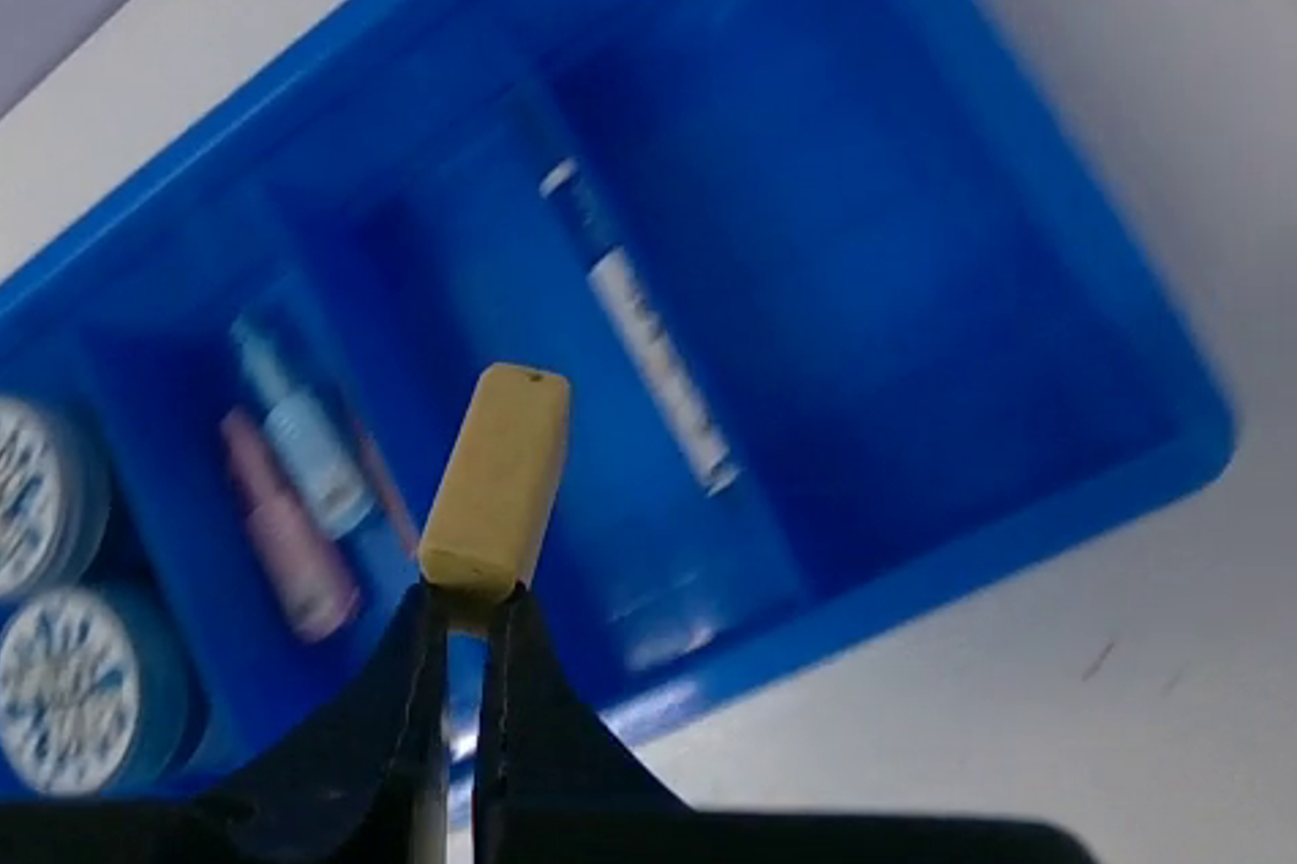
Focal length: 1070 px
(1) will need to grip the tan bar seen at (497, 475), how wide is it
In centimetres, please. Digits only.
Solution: 1.5
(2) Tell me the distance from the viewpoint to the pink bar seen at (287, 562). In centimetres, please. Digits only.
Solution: 35.1
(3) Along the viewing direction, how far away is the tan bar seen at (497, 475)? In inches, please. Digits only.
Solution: 5.5
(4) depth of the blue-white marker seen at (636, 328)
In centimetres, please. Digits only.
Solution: 31.1
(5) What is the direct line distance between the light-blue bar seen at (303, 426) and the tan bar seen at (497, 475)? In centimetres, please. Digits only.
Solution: 22.2
